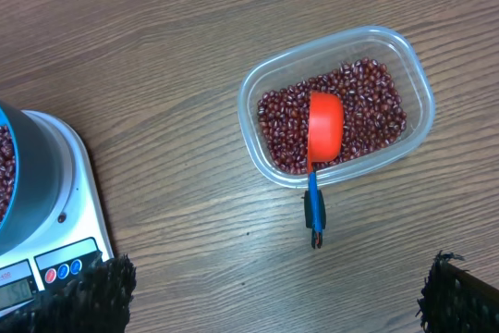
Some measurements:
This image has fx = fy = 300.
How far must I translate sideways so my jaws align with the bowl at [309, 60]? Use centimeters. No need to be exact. Right: 2 centimeters.
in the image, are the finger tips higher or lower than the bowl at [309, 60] Lower.
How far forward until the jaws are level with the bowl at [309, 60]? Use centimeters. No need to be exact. Around 22 centimeters.
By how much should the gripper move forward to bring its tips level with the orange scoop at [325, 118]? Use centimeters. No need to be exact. Around 17 centimeters.
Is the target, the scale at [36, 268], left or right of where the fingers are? Left.
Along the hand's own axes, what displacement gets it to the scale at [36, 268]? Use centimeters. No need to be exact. Left: 25 centimeters, down: 15 centimeters and forward: 16 centimeters.
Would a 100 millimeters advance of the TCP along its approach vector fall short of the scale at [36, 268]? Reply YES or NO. YES.
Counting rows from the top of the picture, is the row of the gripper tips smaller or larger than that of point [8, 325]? Smaller.
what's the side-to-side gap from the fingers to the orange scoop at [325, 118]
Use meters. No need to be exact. Right: 0.03 meters.
